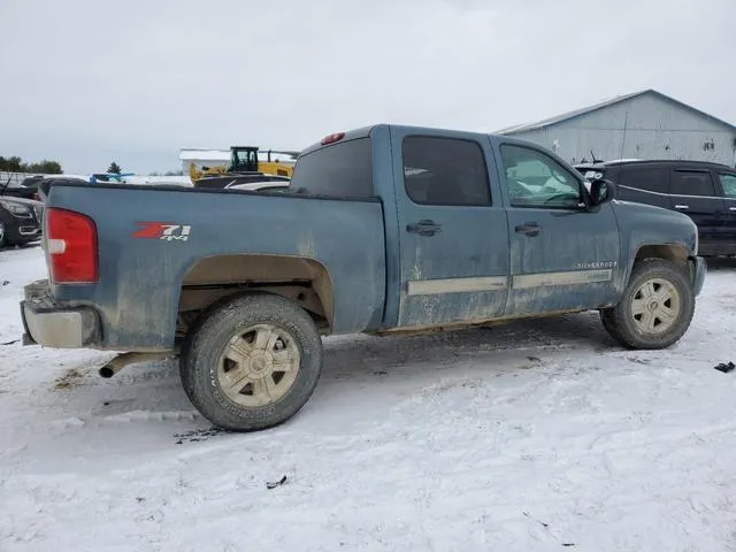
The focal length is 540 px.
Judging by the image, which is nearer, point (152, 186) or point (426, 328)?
point (152, 186)

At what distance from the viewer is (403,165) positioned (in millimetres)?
3719

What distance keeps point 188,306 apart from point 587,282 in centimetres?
307

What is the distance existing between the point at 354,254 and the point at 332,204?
34 centimetres

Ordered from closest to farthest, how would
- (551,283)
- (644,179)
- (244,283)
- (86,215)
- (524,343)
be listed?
(86,215) → (244,283) → (551,283) → (524,343) → (644,179)

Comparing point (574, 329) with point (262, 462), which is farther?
point (574, 329)

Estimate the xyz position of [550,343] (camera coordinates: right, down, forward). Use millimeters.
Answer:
(1733, 640, 5156)

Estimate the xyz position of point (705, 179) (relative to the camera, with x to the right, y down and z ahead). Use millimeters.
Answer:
(5451, -1551, 8758)

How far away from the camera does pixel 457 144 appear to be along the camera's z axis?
4.03 m

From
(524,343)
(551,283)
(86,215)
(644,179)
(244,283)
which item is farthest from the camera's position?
(644,179)

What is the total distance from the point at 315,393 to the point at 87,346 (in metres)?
1.60

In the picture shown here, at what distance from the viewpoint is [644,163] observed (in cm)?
848

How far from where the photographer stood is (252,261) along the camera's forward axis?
11.1ft

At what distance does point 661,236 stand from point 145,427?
4437 mm

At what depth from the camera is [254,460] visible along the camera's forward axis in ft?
9.60

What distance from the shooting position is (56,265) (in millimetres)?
2746

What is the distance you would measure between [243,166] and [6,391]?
23967 millimetres

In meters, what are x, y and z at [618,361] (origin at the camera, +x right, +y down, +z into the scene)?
(2.08, 0.71, 4.52)

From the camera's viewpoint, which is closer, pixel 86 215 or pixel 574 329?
pixel 86 215

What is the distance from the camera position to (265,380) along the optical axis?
10.7ft

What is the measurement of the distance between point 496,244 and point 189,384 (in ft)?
7.48

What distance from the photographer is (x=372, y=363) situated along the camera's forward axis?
4.61 m

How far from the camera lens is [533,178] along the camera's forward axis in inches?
171
